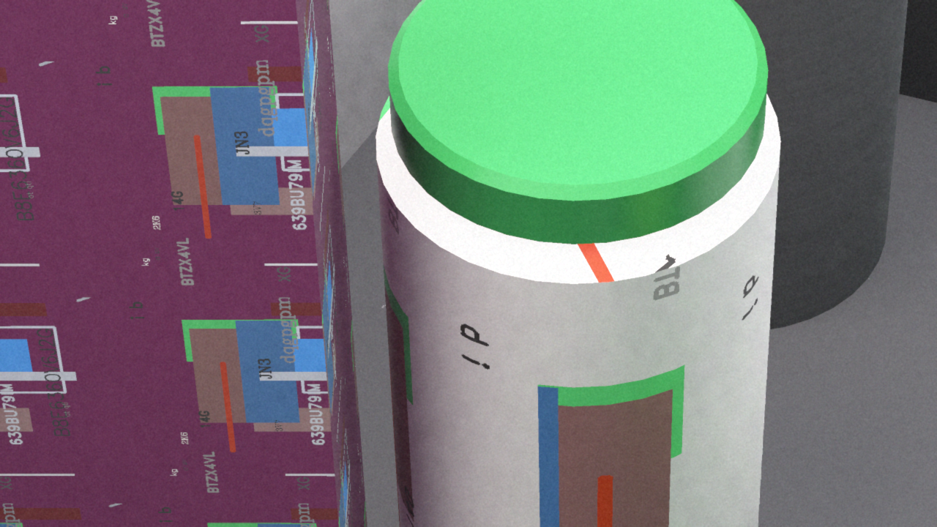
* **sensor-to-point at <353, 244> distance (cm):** 79
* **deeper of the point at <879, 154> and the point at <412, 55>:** point at <879, 154>
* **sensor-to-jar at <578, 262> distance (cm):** 60
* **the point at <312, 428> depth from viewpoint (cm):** 61
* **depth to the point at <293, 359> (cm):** 60
